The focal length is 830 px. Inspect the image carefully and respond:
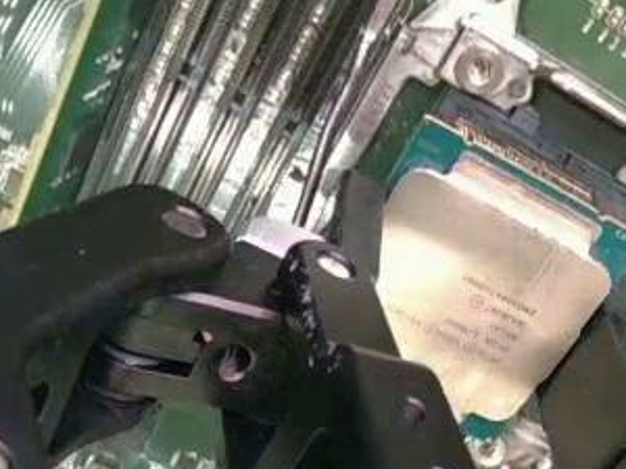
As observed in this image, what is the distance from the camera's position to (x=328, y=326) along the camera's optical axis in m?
0.097

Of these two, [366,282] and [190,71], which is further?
[190,71]

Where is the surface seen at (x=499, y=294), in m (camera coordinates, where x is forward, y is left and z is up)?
(0.142, -0.033, -0.011)

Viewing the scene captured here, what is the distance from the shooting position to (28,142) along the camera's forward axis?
0.170 metres

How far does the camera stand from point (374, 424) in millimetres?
79

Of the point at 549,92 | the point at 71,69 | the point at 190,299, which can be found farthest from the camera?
the point at 549,92

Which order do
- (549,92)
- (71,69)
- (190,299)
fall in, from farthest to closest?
1. (549,92)
2. (71,69)
3. (190,299)

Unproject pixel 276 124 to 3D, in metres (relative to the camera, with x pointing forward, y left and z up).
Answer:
(0.160, 0.006, 0.020)

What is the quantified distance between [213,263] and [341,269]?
1.7 cm

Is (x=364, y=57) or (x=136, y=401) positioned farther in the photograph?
(x=364, y=57)

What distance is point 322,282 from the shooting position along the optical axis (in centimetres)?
10.7

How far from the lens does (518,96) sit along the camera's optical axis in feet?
0.491

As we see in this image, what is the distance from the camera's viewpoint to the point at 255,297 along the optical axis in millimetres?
109

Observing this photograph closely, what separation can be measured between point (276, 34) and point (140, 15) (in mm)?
23

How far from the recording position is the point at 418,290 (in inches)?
5.65

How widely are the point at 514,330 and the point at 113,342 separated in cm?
7.3

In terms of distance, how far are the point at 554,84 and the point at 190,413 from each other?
4.27 inches

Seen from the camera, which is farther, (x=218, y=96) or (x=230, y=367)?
(x=218, y=96)

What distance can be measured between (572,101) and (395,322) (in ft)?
0.172

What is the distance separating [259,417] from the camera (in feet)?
0.355

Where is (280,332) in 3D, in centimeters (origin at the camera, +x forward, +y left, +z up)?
(10.6, 0.4, -1.3)

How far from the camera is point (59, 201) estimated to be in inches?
6.17

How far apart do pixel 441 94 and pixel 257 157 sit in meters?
0.037
